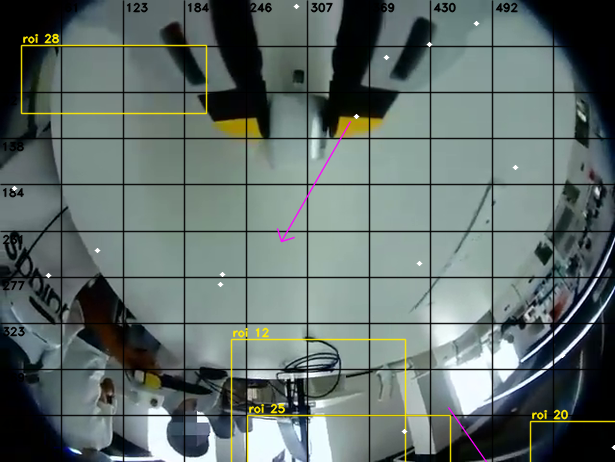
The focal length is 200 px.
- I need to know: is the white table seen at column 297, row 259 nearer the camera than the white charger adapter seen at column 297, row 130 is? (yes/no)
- no
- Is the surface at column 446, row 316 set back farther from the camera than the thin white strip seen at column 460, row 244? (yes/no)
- yes
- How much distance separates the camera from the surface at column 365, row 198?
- 180 mm
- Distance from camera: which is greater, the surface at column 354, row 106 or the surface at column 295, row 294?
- the surface at column 295, row 294
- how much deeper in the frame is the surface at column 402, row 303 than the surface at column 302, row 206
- 137 mm
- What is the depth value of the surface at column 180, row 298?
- 248 mm
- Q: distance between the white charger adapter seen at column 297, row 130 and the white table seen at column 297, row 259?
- 145 mm
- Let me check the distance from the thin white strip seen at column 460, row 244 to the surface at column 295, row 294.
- 260 mm
